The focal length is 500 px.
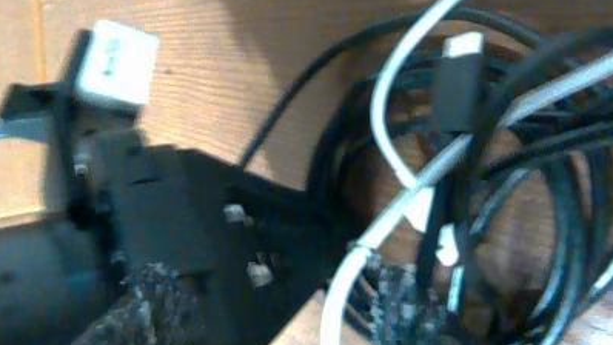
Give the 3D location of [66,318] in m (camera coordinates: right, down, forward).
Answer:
(-0.059, 0.036, 0.121)

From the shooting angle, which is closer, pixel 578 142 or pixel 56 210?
pixel 578 142

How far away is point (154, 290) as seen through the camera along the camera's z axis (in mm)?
87

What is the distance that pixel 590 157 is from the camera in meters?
0.130

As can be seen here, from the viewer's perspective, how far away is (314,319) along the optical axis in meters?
0.237

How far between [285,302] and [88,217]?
63mm

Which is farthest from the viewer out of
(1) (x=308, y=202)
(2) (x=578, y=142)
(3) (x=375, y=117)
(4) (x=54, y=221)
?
(1) (x=308, y=202)

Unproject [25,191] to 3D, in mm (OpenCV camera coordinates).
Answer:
(-355, 25, 603)

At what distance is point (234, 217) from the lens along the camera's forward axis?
0.155 meters

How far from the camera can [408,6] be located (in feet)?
0.560

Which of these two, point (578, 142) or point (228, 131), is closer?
point (578, 142)

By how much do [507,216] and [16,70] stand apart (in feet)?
1.938

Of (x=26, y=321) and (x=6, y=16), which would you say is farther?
(x=6, y=16)

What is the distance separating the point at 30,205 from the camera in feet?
2.001

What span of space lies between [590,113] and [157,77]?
275 millimetres

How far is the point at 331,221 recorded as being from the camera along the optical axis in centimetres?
19.2

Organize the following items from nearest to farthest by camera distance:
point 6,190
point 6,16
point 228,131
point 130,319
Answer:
point 130,319 < point 228,131 < point 6,16 < point 6,190

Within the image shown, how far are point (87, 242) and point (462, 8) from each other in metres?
0.129

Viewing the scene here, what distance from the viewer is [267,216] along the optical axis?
0.561ft

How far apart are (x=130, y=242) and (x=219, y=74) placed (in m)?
0.167

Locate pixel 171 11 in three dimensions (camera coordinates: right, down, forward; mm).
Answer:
(-85, -101, 302)

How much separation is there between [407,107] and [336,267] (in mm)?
61

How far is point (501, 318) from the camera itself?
0.160 m
